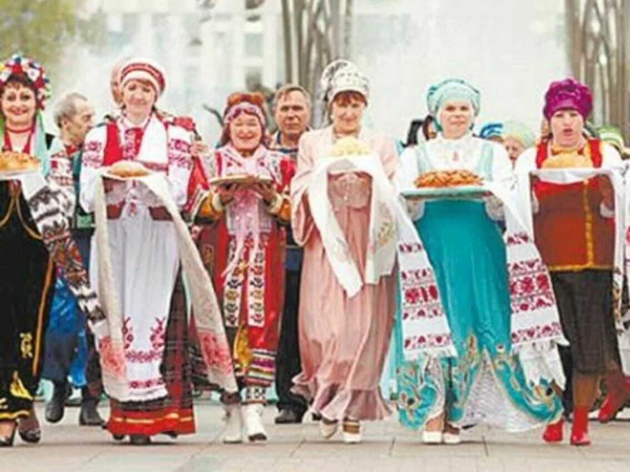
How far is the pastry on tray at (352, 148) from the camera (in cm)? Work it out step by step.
Endpoints: (329, 153), (370, 150)
Actual size ≈ 20.2 cm
Size in pixels = sqrt((370 - 329)^2 + (153 - 150)^2) = 41 px
Focal length ≈ 2960 px
Depth = focal length * actual size / size in pixels = 2960 * 20.2 / 41 = 1458.3 cm
